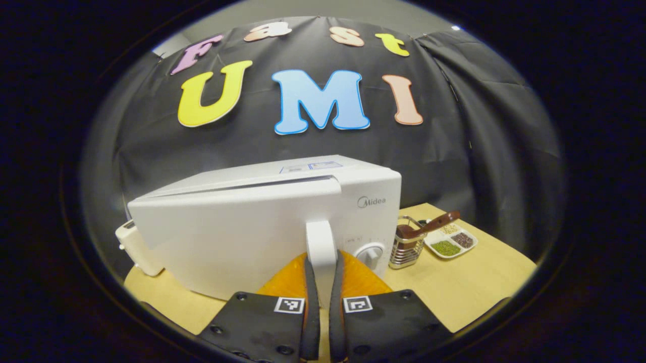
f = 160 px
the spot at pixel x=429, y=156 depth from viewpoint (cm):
63.1
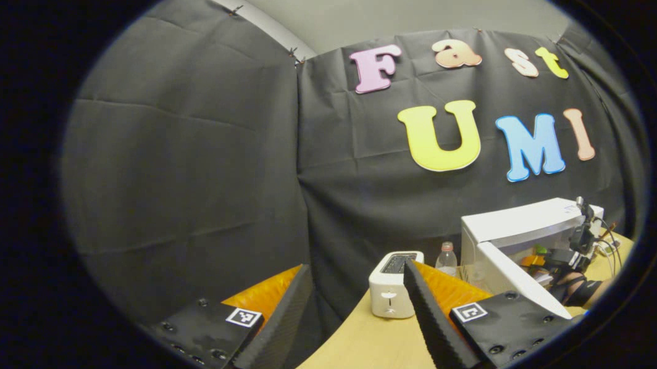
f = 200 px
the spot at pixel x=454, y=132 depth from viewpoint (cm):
67.6
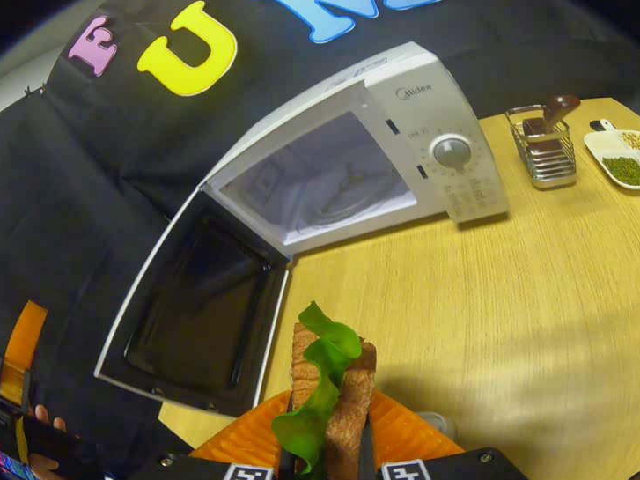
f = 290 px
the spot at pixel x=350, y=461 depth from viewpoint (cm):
7.7
